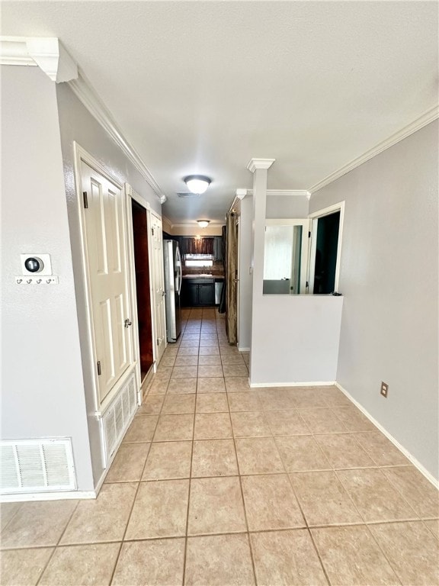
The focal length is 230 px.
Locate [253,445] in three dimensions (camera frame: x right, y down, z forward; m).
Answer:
(0.26, 1.18, 1.81)

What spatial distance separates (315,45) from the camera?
105 cm

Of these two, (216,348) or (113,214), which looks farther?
(216,348)

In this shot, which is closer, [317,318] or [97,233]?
[97,233]

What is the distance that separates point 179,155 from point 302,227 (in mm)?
2090

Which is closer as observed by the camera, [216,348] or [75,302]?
[75,302]

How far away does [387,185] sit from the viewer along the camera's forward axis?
192 centimetres

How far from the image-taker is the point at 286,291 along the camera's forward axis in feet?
12.5

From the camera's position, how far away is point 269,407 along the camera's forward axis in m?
2.28

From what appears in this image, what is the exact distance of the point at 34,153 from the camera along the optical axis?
1.13 m

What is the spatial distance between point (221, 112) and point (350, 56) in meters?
0.73

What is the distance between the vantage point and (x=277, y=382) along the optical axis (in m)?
2.66

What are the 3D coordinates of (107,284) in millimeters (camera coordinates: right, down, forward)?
(-793, -57, 1667)

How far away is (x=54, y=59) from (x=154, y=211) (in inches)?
78.7

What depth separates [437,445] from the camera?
1.50 m

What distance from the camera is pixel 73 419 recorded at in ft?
4.40

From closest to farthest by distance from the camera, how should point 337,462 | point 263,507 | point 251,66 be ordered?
point 251,66
point 263,507
point 337,462

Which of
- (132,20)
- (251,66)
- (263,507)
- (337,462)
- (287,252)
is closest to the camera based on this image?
(132,20)

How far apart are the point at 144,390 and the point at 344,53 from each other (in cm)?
299

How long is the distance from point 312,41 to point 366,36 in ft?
0.75

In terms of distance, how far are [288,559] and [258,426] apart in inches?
36.1

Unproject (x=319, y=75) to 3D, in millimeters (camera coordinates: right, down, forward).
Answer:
(520, -1125, 1219)

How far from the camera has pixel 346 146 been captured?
6.57ft
